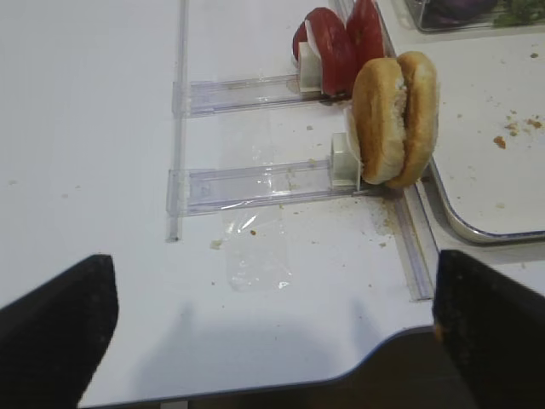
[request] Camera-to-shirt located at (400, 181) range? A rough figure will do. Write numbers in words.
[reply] shirt not found
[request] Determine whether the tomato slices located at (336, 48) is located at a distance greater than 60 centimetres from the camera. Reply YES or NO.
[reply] NO
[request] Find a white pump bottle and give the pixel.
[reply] no white pump bottle in view
